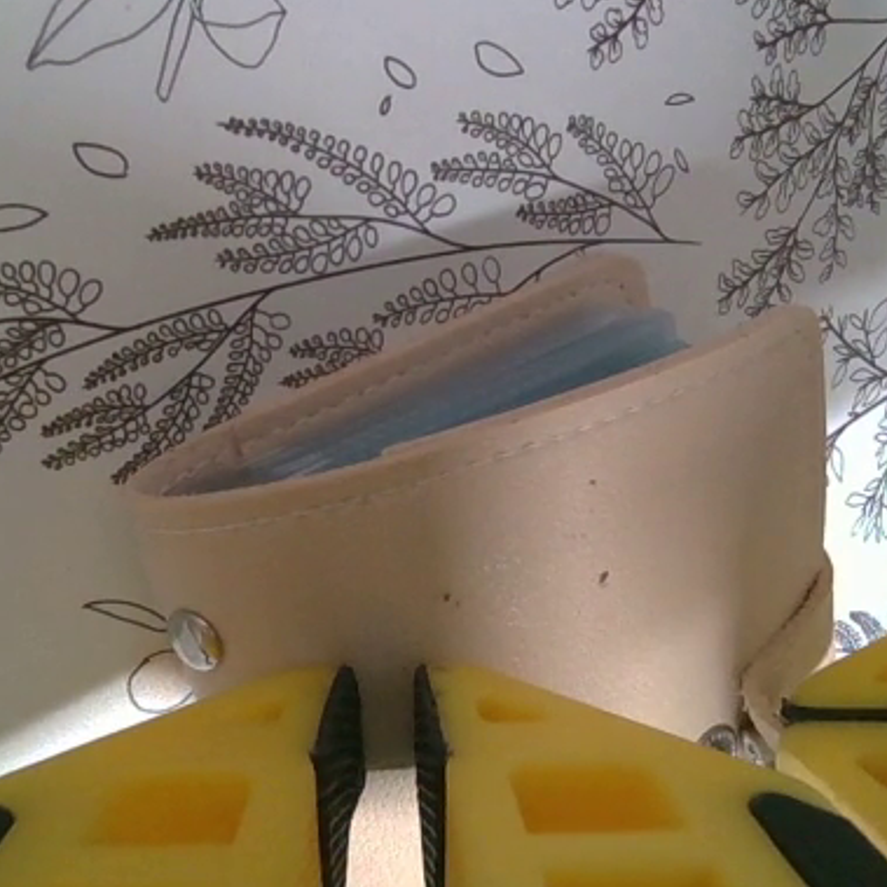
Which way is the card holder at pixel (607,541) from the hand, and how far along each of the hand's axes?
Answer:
0.023 metres right, 0.015 metres up and 0.008 metres forward in the hand's frame.
